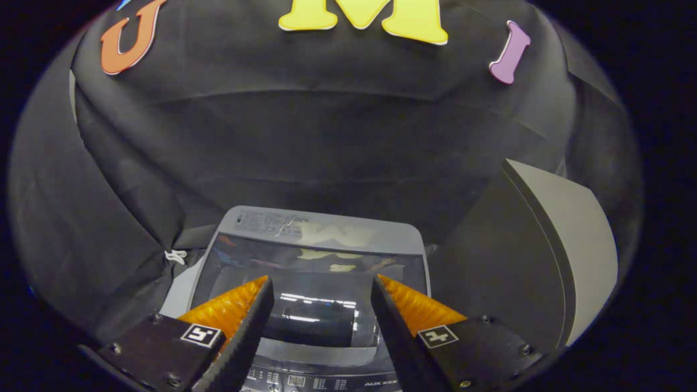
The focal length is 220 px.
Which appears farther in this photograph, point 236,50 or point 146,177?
point 146,177

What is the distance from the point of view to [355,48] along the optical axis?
1.153 ft

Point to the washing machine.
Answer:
(314, 300)

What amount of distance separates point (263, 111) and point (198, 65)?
0.230 meters

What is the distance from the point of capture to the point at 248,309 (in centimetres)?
9.6

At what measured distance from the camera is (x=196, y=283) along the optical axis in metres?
0.213

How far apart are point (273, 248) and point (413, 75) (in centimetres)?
50.2

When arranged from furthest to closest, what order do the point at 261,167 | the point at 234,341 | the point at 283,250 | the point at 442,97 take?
the point at 261,167, the point at 442,97, the point at 283,250, the point at 234,341

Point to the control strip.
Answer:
(321,384)

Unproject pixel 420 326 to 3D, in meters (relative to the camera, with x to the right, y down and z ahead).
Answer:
(0.039, 0.075, 0.085)

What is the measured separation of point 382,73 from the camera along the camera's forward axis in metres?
0.406

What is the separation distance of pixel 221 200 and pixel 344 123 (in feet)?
1.755

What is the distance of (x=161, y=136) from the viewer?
1.402 ft

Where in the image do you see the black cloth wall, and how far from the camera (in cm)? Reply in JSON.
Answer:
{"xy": [308, 141], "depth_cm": 53.8}

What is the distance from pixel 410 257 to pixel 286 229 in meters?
0.187

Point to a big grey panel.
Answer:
[551,248]

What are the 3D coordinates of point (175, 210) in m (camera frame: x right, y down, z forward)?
(-0.744, 0.073, 0.705)

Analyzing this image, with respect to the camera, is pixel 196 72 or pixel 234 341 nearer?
pixel 234 341

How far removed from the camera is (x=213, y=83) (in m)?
0.360

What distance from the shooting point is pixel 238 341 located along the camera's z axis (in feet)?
0.209

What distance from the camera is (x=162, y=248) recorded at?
73.9 centimetres
